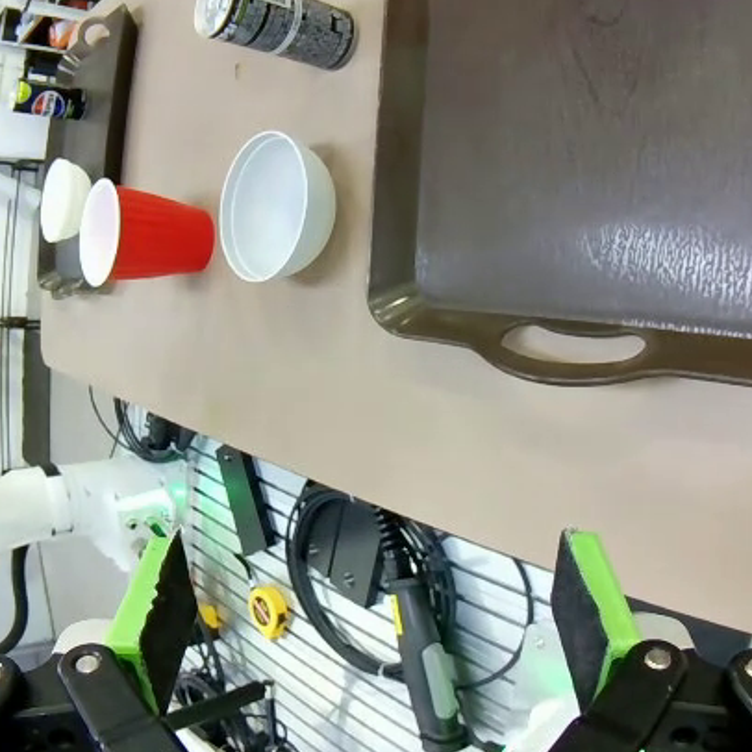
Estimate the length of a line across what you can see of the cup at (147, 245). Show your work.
True size ≈ 7.6 cm
Opposite edges: (147, 193), (147, 276)
Size in the image = 276 − 193 = 83 px
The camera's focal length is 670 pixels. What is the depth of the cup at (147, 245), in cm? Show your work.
Depth = focal length × true size ÷ size in the image = 670 × 7.6 ÷ 83 = 61.3 cm
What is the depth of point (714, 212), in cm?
29.0
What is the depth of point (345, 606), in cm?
71.6
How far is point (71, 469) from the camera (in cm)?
94.1
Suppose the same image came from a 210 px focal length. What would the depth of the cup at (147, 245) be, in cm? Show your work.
Depth = focal length × true size ÷ size in the image = 210 × 7.6 ÷ 83 = 19.2 cm
